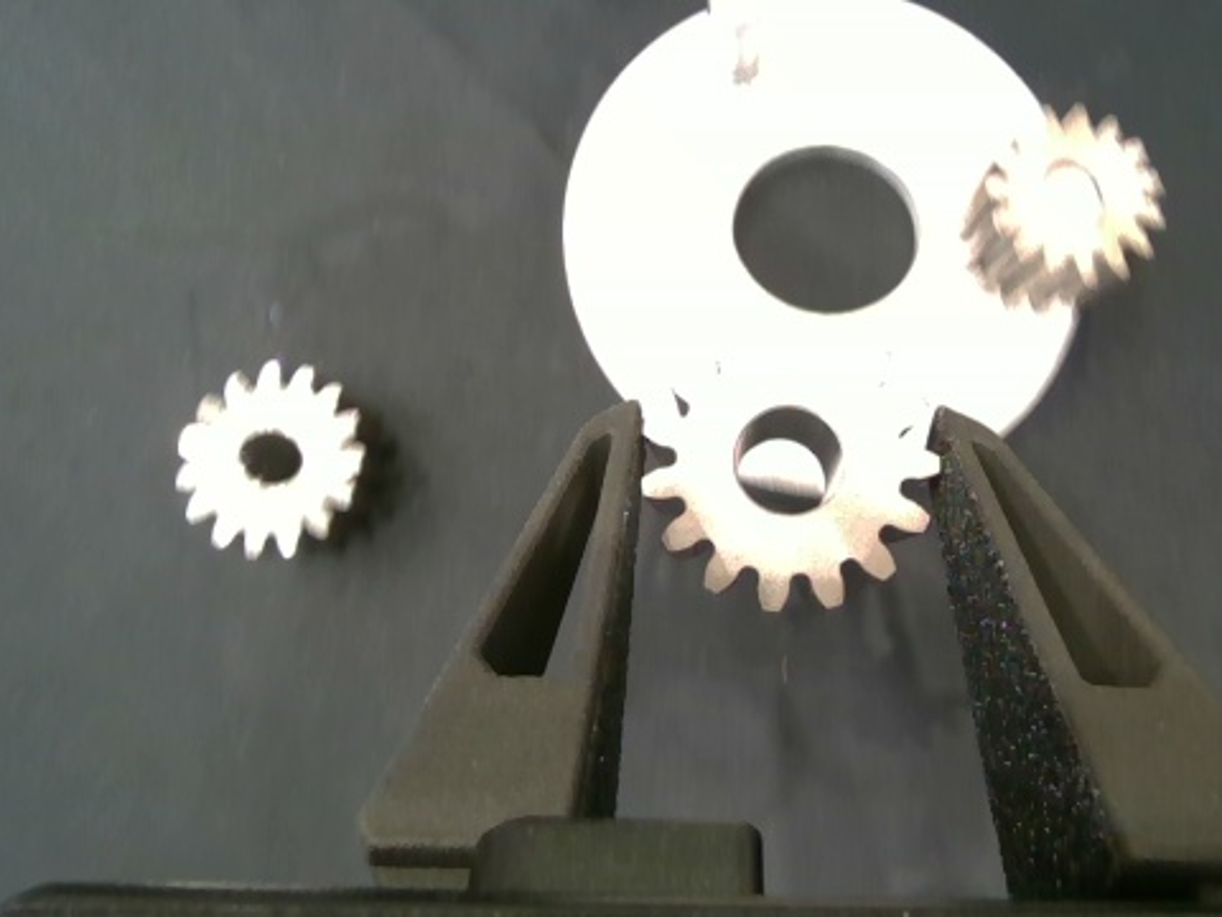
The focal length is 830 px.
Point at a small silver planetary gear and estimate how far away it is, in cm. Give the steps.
Position in the image: (785, 531)
Edge pixels: (778, 611), (798, 385)
Apparent span = sqrt((798 - 778)^2 + (611 - 385)^2) = 227 px
True span: about 3.1 cm
Depth = focal length * true span / apparent span = 830 * 3.1 / 227 = 11.3 cm
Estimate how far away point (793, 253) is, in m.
0.23
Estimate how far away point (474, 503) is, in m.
0.21
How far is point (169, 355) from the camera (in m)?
0.22
